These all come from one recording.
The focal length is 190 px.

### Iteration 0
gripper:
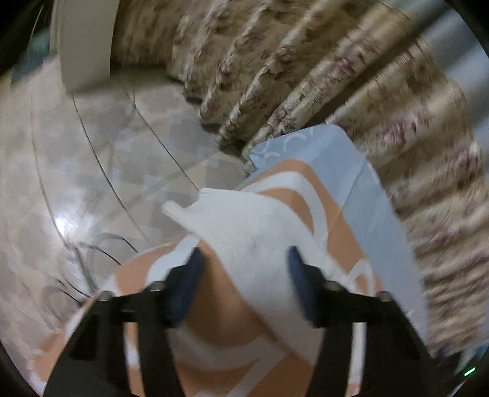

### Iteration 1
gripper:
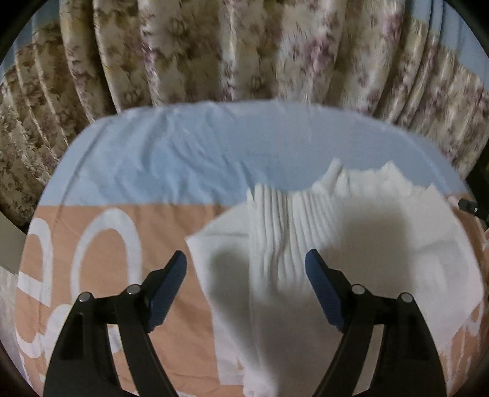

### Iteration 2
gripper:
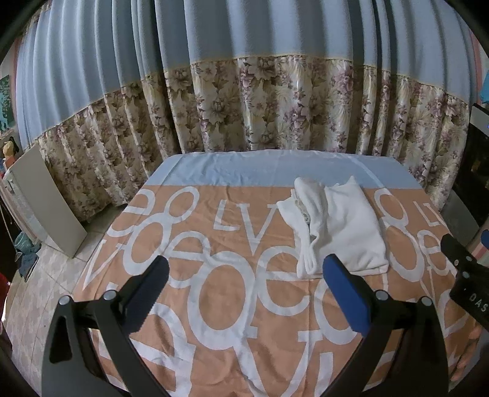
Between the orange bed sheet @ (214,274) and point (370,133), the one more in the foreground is the orange bed sheet @ (214,274).
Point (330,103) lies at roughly 731 millimetres from the camera.
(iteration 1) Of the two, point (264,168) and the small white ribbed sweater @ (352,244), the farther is point (264,168).
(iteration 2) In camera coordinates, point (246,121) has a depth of 847 millimetres.
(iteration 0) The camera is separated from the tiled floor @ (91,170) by 587 millimetres.
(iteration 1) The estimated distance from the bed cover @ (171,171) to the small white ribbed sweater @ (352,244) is 219 millimetres.
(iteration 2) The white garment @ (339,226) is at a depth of 336 millimetres.
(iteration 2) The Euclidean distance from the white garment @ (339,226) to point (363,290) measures 298 millimetres.
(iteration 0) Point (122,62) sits 760 millimetres from the camera.
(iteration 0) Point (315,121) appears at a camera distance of 569 millimetres.
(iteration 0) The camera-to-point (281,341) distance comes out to 141 millimetres.
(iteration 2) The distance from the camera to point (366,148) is 763 millimetres.
